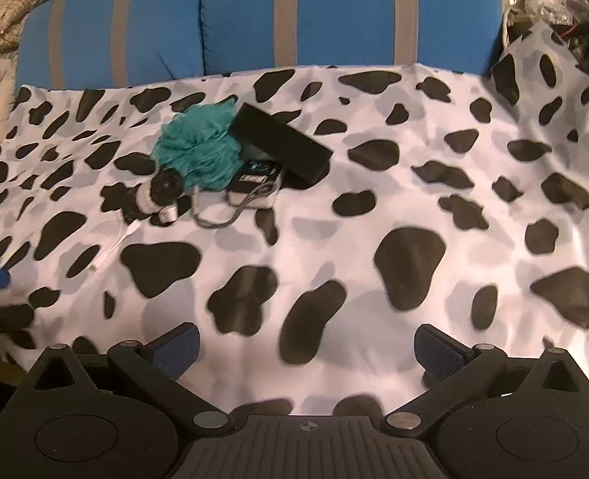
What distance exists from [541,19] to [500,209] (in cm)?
38.5

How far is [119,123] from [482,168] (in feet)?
2.207

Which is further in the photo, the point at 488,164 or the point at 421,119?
the point at 421,119

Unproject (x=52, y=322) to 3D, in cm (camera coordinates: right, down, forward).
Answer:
(-28.7, 9.5, 30.4)

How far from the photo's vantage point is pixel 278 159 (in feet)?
1.234

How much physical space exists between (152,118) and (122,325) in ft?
1.348

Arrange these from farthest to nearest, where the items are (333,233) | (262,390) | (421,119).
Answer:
1. (421,119)
2. (333,233)
3. (262,390)

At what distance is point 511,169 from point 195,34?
64.3 centimetres

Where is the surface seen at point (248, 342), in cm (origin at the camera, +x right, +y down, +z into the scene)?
(-4.1, 9.0, 27.7)

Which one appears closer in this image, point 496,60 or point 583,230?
point 583,230

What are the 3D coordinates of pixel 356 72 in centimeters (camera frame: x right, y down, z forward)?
(10.8, -30.0, 53.2)

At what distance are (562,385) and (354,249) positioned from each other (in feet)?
0.856

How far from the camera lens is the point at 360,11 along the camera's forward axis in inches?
18.67

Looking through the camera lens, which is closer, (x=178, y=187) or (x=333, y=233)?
(x=333, y=233)

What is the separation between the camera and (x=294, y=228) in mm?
353

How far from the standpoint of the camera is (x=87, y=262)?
1.139 feet

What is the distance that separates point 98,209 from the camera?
40.8 centimetres

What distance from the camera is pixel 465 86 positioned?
0.483 meters

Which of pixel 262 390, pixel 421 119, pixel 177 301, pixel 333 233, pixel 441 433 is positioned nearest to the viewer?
pixel 441 433

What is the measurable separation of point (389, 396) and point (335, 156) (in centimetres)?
29.7

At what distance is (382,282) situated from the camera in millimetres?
288

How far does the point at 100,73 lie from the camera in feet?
1.981

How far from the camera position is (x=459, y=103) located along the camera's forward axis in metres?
0.454
